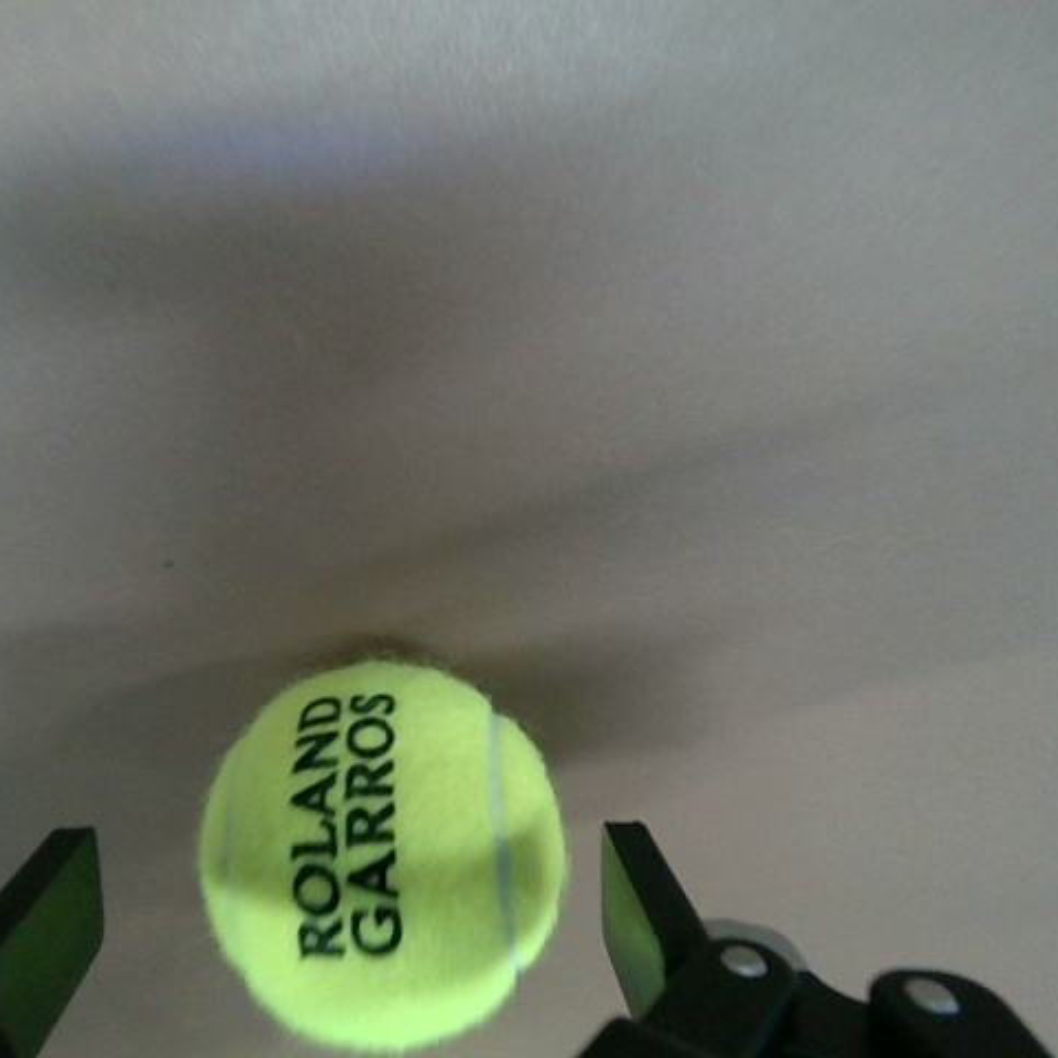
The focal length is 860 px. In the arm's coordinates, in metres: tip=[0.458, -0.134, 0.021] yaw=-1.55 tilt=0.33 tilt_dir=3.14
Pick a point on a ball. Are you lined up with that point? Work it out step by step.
Ball: pixel (382, 847)
Going straight down, the gripper lands at: (352, 842)
Gap right in the image ≈ 0.006 m
Gap up in the image ≈ 0.019 m
Image right, in the arm's axes = (cos(yaw), sin(yaw)) = (cos(-1.55), sin(-1.55)) = (0.021, -1.000)
Image up, in the arm's axes = (-sin(yaw), cos(yaw)) = (1.000, 0.021)
Move = gap right × image right + gap up × image up = 0.006 × (0.021, -1.000) + 0.019 × (1.000, 0.021) = (0.019, -0.006) m
Goal = tip + move = (0.458, -0.134) + (0.019, -0.006) = (0.477, -0.140) m
Distance to move = √(0.019² + (-0.006)²) = 0.01992 m
Lined up (within 0.02 m)? 0.01992 < 0.02, so yes
